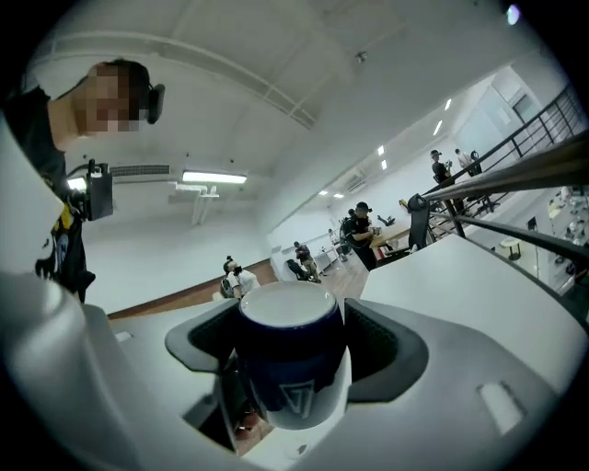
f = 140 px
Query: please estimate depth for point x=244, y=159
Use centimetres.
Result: 269.8 centimetres
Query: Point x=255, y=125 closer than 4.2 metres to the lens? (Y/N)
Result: Y
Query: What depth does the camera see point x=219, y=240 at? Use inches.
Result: 126.0 inches
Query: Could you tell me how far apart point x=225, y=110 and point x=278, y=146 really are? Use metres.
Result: 1.417 metres
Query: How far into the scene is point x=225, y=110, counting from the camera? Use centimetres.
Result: 161.3 centimetres
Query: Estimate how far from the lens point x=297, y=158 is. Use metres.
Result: 3.017 metres
